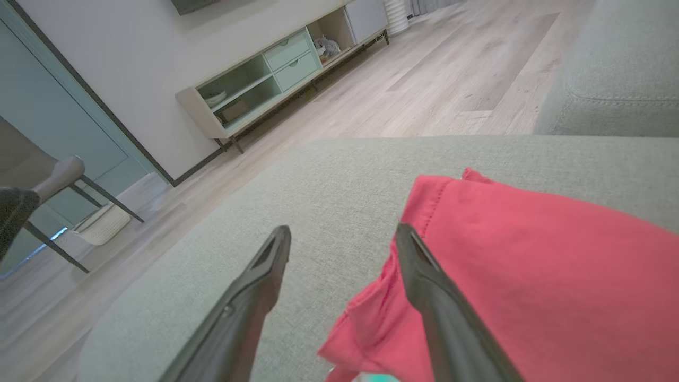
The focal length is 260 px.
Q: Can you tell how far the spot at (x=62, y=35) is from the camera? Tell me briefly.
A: Around 1.38 m.
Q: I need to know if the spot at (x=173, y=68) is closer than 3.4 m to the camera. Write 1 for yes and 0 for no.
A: 1
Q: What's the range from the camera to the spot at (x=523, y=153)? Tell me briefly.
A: 0.24 m or so.
